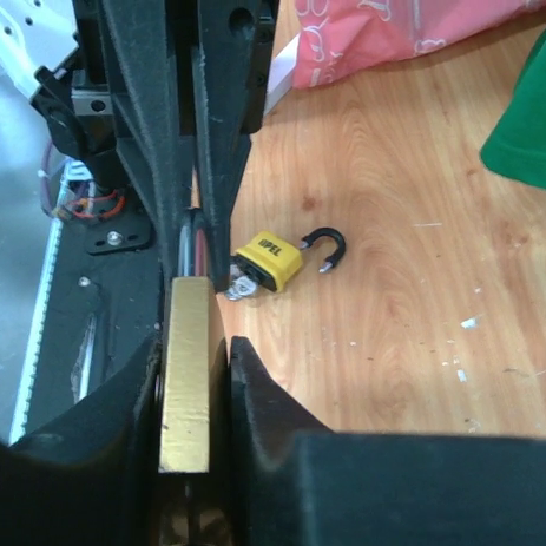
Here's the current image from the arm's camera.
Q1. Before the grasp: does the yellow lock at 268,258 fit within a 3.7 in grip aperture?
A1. Yep

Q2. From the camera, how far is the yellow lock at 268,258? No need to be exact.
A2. About 0.42 m

